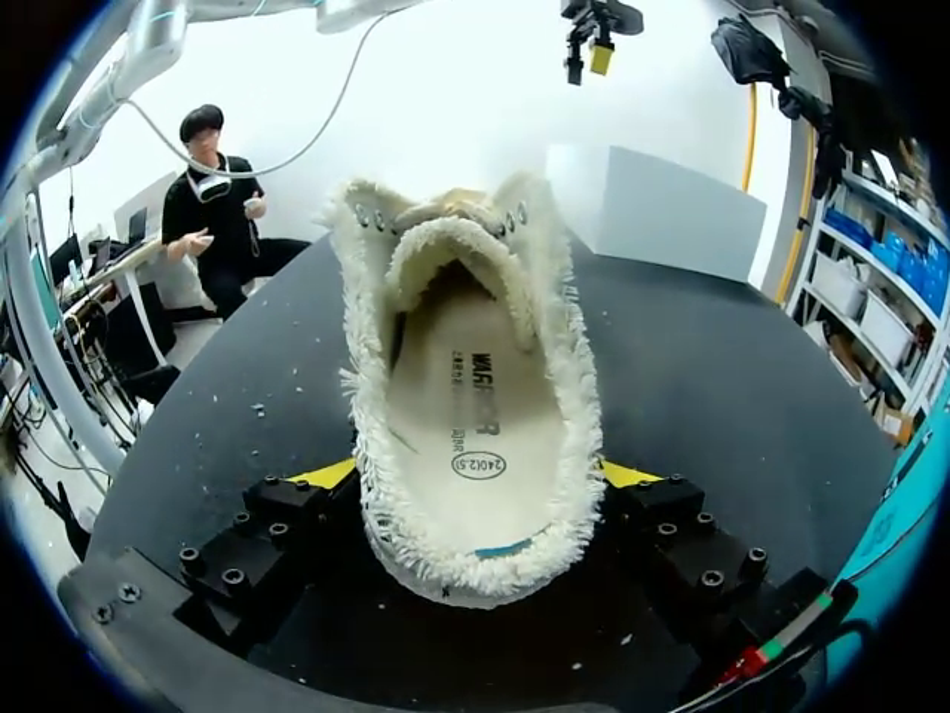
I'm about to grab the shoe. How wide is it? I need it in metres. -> 0.073 m
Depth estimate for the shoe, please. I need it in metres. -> 0.123 m
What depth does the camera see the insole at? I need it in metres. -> 0.110 m
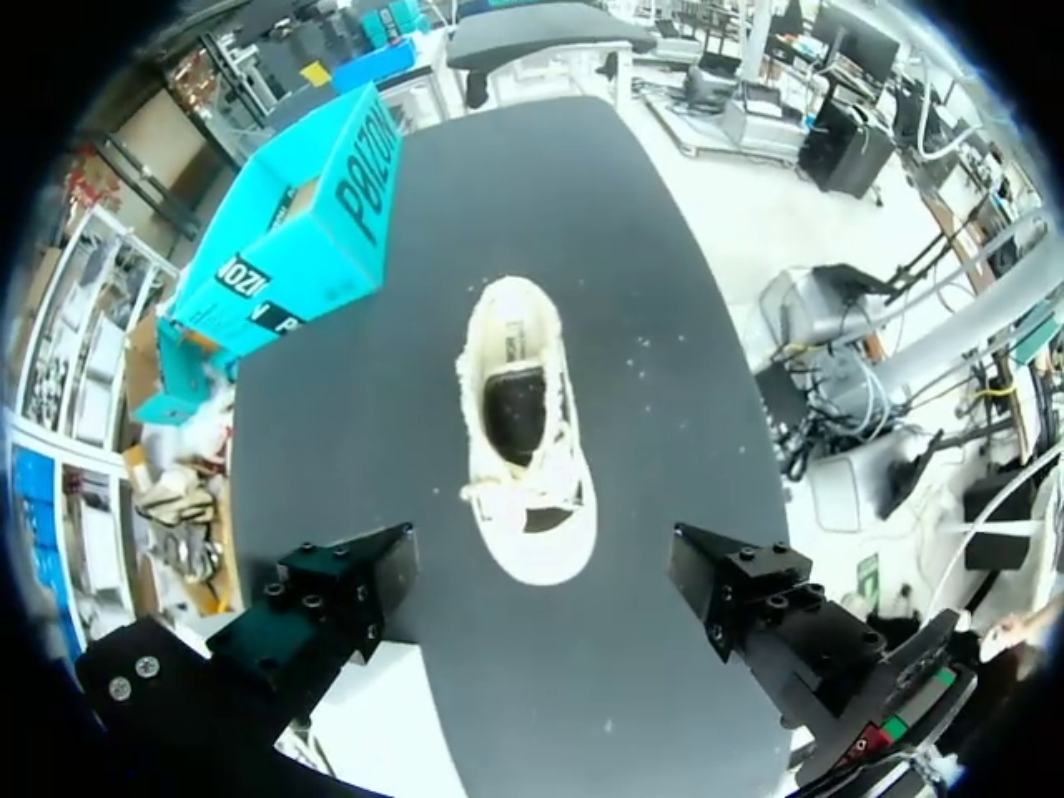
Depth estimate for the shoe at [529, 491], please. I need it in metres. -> 0.228 m
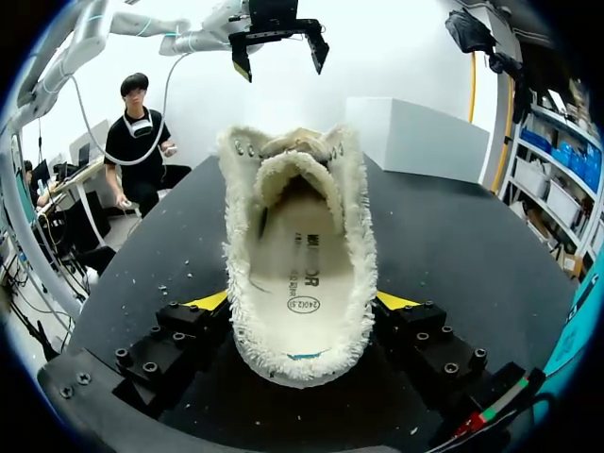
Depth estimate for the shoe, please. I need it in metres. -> 0.136 m
